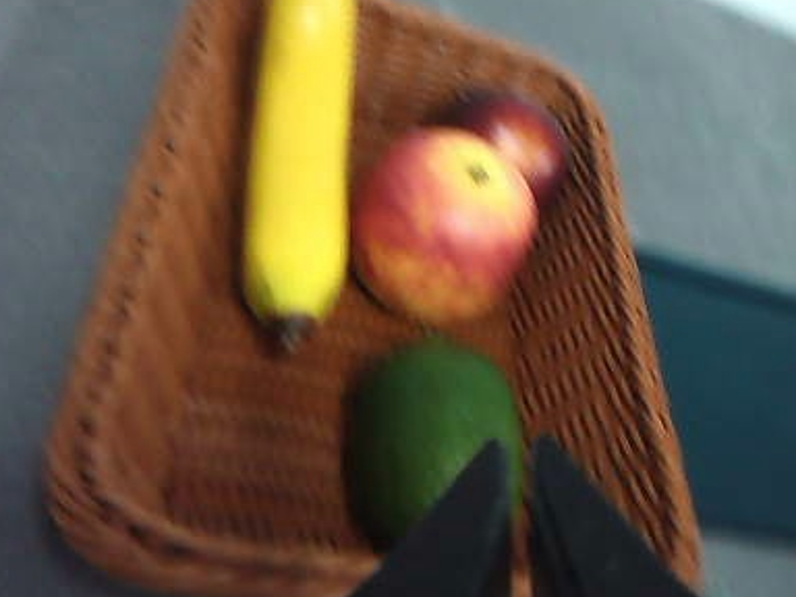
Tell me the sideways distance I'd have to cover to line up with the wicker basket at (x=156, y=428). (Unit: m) 0.112 m to the left
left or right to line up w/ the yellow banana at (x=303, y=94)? left
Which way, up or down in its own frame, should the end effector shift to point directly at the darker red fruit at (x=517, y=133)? down
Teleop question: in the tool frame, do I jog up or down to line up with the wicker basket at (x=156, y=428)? down
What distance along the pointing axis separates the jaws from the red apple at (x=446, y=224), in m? 0.221 m
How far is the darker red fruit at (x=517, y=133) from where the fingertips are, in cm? 28.6 cm
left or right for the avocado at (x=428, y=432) left
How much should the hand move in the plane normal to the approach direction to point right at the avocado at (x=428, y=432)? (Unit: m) 0.030 m to the left / 0.089 m down
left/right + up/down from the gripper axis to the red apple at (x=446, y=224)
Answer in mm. 29 mm to the left / 45 mm down
